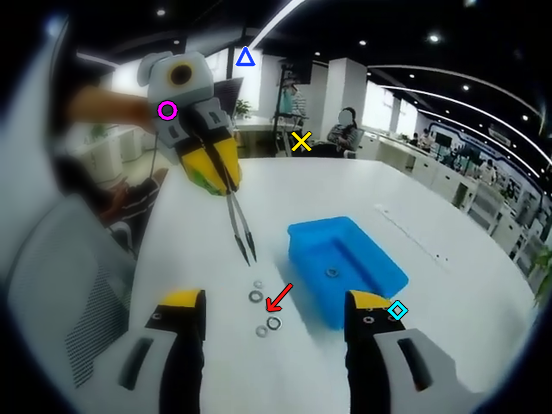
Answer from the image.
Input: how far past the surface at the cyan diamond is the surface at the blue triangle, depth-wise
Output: 2854 mm
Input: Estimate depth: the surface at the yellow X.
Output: 2493 mm
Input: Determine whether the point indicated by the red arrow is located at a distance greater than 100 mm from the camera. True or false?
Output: true
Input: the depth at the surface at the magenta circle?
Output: 152 mm
